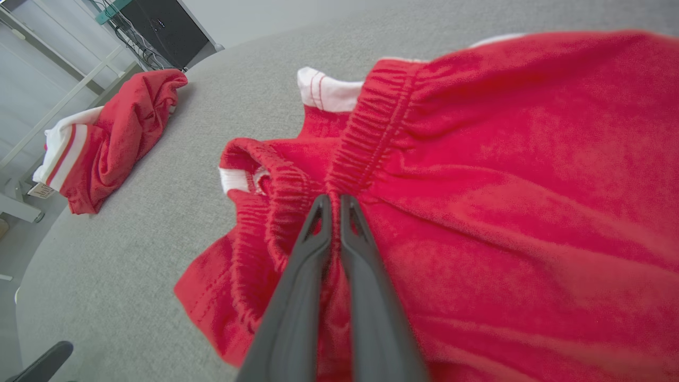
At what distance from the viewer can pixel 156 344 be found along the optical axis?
0.137m

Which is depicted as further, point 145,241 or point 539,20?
point 145,241

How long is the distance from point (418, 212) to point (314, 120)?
8.1cm

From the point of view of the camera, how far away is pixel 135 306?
161mm

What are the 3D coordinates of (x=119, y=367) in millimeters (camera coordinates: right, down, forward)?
(-125, 102, 141)

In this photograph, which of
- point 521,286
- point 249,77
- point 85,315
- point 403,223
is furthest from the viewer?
point 249,77

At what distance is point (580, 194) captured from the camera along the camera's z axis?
82 millimetres

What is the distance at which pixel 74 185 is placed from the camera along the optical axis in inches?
9.61

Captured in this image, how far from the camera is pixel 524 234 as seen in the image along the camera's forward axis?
8.2cm

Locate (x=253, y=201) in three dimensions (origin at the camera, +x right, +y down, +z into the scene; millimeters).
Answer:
(-39, 6, 120)

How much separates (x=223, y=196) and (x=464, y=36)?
19.4 centimetres

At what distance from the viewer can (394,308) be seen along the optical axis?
60 millimetres

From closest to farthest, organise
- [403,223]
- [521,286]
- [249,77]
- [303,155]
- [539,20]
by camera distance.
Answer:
[521,286] < [403,223] < [303,155] < [539,20] < [249,77]

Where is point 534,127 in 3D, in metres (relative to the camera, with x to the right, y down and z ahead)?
(0.070, -0.022, 0.091)

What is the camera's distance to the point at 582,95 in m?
0.085

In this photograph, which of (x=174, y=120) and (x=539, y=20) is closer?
(x=539, y=20)

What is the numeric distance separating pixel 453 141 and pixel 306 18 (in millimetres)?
690

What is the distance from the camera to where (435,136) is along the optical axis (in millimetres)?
101

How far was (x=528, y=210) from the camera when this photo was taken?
0.084 metres

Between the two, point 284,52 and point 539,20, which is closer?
point 539,20

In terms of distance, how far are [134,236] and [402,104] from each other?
0.226 meters

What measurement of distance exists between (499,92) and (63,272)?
1.204 feet

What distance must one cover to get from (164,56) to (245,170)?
1.838 metres
